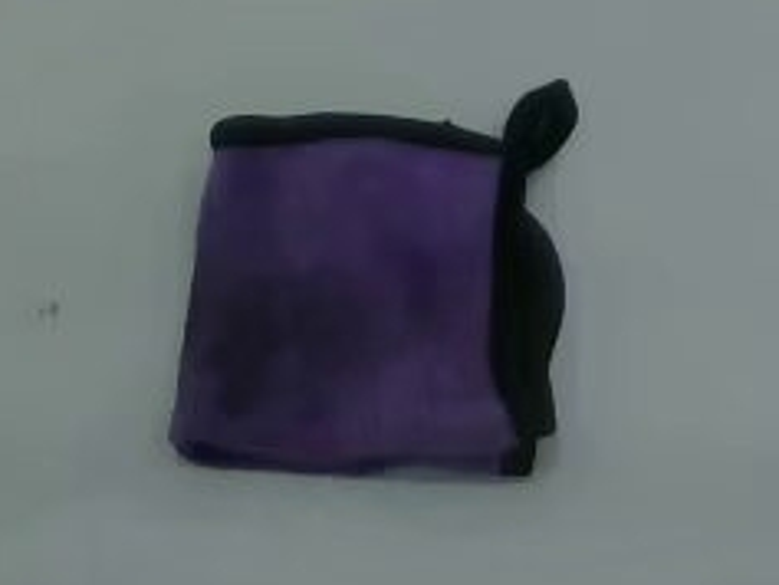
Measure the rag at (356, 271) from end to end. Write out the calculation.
Physical size ≈ 11.1 cm
Edge pixels: (194, 260), (564, 286)
Size in the image = sqrt((564 - 194)^2 + (286 - 260)^2) = 371 px
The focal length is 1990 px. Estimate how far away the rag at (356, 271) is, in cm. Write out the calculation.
Distance from the camera = focal length * physical size / size in the image = 1990 * 11.1 / 371 = 59.5 cm
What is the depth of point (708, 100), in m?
0.630
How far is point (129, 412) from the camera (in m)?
0.586
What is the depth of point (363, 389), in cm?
57.2
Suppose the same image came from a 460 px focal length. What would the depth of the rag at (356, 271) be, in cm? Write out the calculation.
Distance from the camera = focal length * physical size / size in the image = 460 * 11.1 / 371 = 13.8 cm
